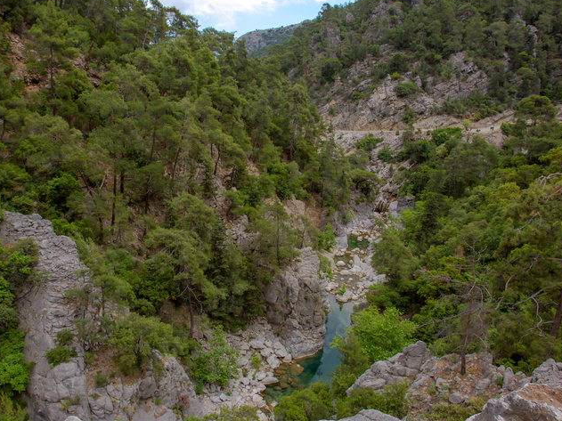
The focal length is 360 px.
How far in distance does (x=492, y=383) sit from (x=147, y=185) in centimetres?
1945

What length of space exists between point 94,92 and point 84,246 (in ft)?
36.6

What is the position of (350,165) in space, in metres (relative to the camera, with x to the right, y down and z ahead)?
(8.61, -5.92, 48.23)

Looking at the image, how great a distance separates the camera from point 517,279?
44.4ft

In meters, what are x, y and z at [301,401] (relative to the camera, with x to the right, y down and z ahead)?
(0.66, 7.10, 13.51)

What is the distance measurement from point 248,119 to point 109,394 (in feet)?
86.7

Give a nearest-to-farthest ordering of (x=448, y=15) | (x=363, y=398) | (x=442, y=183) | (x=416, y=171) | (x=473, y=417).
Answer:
(x=473, y=417), (x=363, y=398), (x=442, y=183), (x=416, y=171), (x=448, y=15)

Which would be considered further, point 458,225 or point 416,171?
point 416,171

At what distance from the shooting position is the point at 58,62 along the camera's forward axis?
2237 cm

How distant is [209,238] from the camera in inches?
841

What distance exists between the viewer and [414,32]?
78.7 meters

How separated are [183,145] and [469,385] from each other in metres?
18.7

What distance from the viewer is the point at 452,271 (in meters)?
22.2

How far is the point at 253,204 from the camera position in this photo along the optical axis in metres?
29.6

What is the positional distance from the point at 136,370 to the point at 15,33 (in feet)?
88.5

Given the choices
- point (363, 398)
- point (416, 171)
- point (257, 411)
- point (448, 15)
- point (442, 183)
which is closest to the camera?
point (363, 398)

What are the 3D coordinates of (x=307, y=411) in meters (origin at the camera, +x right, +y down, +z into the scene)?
(0.86, 7.19, 13.05)

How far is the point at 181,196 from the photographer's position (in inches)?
813

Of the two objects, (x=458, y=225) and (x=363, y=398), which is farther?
(x=458, y=225)

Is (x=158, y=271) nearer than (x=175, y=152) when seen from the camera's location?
Yes

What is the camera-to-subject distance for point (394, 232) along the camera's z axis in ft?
122

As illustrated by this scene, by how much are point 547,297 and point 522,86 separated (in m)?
67.7

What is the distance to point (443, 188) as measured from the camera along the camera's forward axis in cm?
4253
